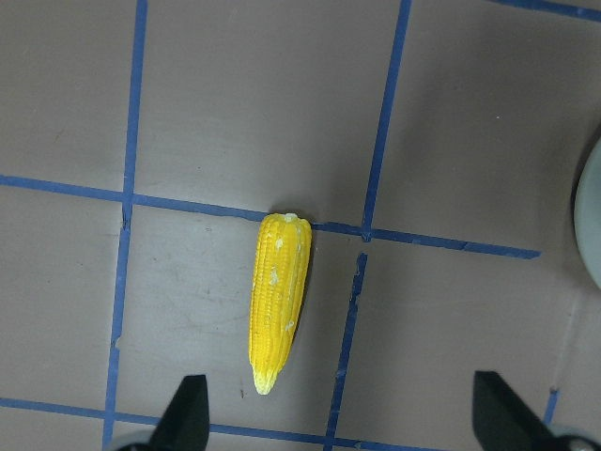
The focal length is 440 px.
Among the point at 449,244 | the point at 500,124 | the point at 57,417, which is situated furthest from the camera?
the point at 57,417

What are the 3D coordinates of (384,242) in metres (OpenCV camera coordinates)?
(0.078, 0.017, 0.450)

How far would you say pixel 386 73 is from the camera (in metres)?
0.409

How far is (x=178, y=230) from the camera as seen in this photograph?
0.440 meters

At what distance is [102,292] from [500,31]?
18.26 inches

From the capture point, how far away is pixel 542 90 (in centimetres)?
41.7

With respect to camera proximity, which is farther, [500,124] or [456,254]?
[456,254]

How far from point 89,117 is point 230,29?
15.5 centimetres

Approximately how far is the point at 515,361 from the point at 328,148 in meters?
0.313

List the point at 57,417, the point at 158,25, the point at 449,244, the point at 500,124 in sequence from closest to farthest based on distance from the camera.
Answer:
1. the point at 158,25
2. the point at 500,124
3. the point at 449,244
4. the point at 57,417

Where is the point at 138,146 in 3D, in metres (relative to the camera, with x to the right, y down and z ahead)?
(-0.162, -0.077, 0.418)

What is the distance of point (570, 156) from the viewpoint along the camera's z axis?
1.423 ft

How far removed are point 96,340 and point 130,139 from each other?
217mm

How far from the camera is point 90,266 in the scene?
44.6cm

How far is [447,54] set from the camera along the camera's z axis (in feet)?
1.335

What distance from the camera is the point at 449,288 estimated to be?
463 mm

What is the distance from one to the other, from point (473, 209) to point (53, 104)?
41.6 cm

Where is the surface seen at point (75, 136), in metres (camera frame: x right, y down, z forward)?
(-0.220, -0.085, 0.413)

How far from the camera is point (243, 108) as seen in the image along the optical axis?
413 mm

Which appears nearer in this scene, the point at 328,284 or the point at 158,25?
the point at 158,25

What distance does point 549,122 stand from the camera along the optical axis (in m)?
0.425

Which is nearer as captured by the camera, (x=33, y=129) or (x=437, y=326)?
(x=33, y=129)

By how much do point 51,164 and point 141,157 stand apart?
3.41 inches
